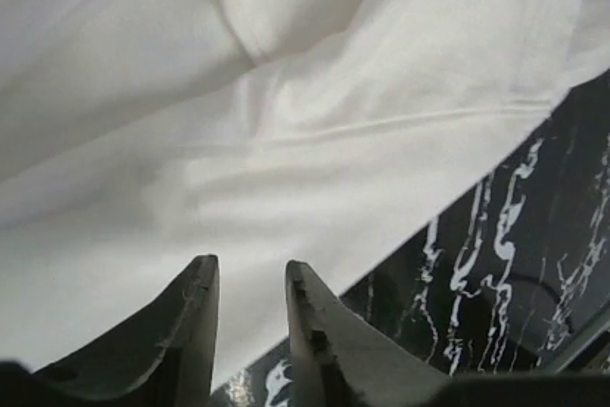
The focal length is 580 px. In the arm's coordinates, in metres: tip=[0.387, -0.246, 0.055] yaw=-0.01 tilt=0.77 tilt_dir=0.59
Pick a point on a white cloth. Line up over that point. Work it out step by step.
White cloth: pixel (87, 62)
Where the gripper would land: (179, 219)
Error right in the image ≈ -0.023 m
Error up in the image ≈ 0.051 m
Image right, in the arm's axes = (cos(yaw), sin(yaw)) = (cos(-0.01), sin(-0.01)) = (1.000, -0.010)
Image up, in the arm's axes = (-sin(yaw), cos(yaw)) = (0.010, 1.000)
Move = error right × image right + error up × image up = -0.023 × (1.000, -0.010) + 0.051 × (0.010, 1.000) = (-0.022, 0.051) m
New position = tip + move = (0.387, -0.246) + (-0.022, 0.051) = (0.365, -0.195) m
Distance to move = √((-0.022)² + 0.051²) = 0.056 m
Lined up to begin with (within 0.02 m)? 0.056 ≥ 0.02, so no
